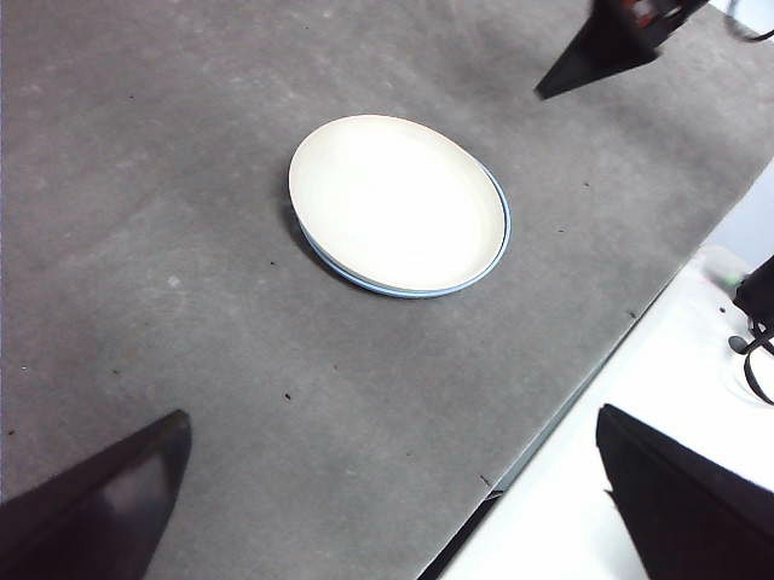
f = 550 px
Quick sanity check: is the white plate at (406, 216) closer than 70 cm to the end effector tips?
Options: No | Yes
Yes
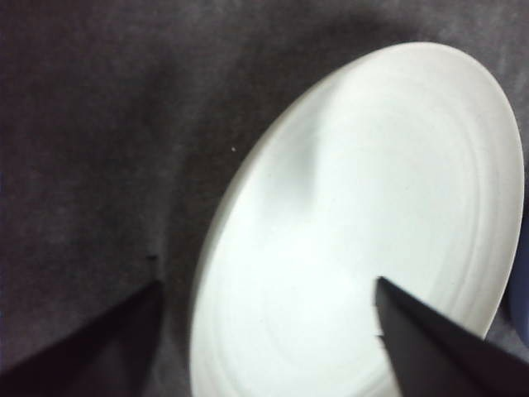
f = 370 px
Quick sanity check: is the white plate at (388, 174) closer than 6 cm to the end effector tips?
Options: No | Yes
No
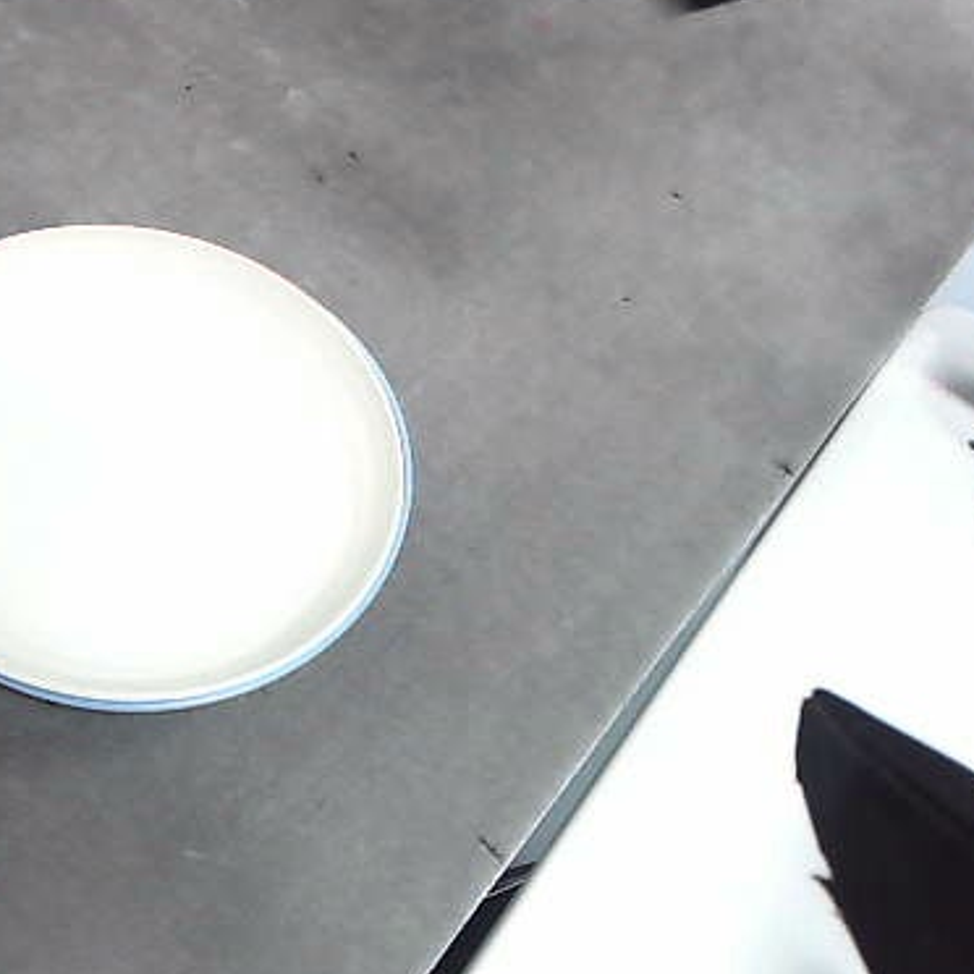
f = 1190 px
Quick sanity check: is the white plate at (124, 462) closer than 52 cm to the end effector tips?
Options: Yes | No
Yes
